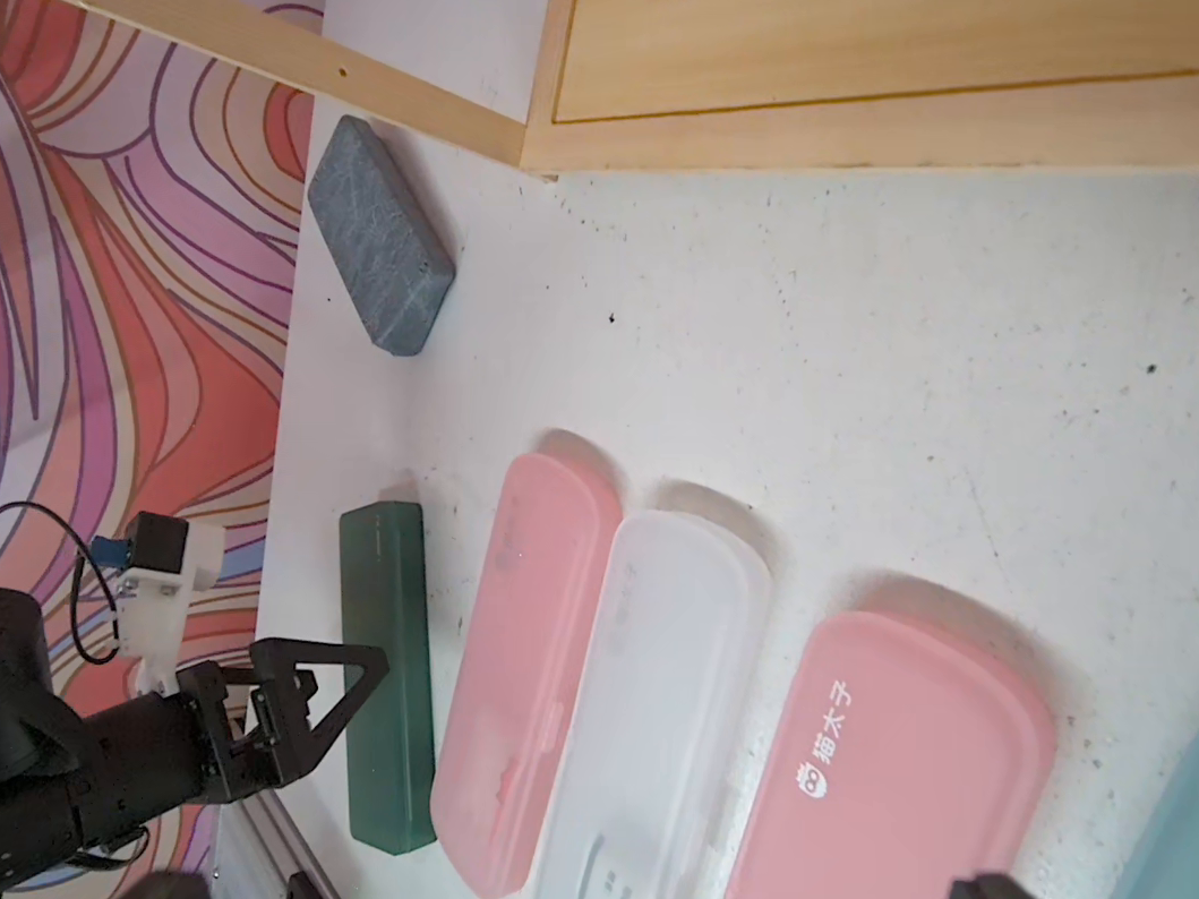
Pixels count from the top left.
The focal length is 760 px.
**Question:** How long is the pink case @ (554, 527) please?
[1] 9 inches [2] 6 inches
**Answer:** 1

